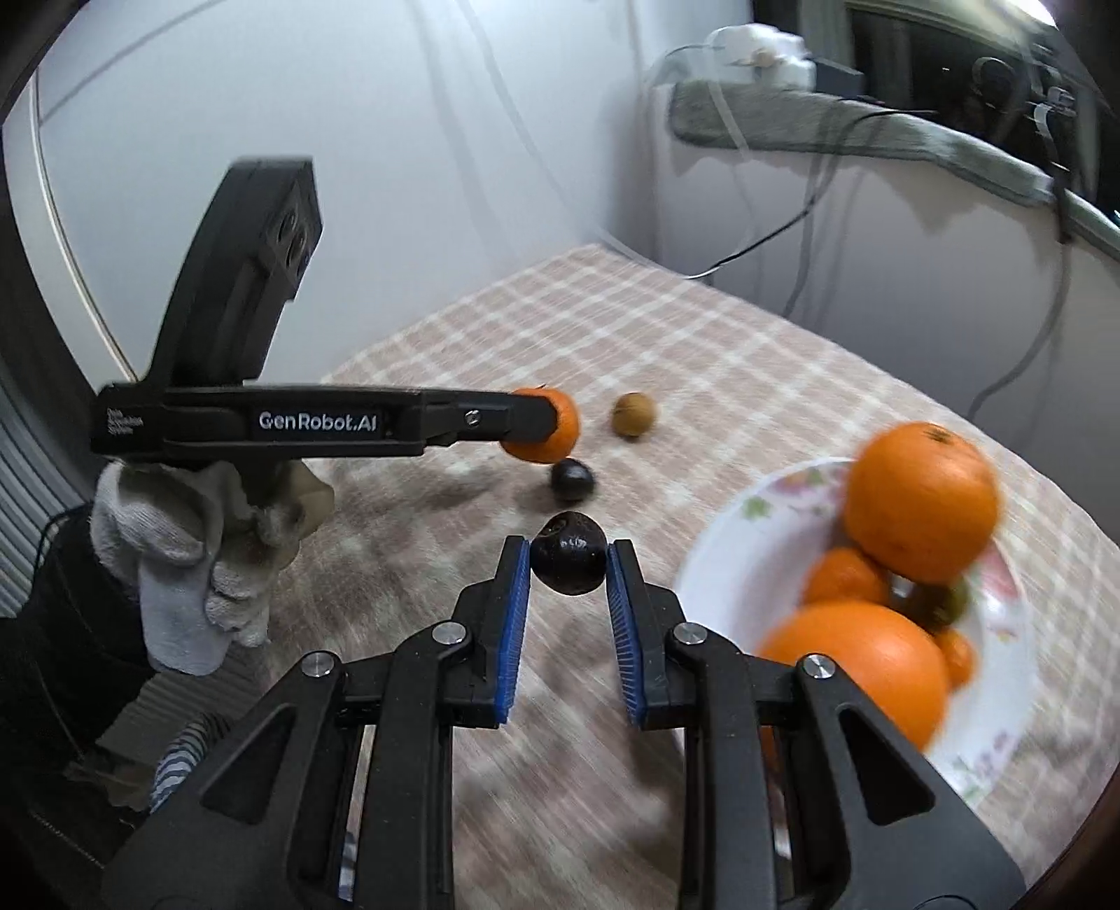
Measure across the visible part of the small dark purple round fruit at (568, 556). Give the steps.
Physical span ≈ 2.6 cm
Edge pixels: (566, 595), (571, 511)
Apparent span = √((571 − 566)² + (595 − 511)²) = 84 px
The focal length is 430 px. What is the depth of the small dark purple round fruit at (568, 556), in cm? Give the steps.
Depth = focal length × physical span ÷ apparent span = 430 × 2.6 ÷ 84 = 13.3 cm
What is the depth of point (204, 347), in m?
0.09
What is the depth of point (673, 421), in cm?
25.7
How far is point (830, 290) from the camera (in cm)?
39.3
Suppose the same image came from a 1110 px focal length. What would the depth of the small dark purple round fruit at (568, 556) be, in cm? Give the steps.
Depth = focal length × physical span ÷ apparent span = 1110 × 2.6 ÷ 84 = 34.4 cm
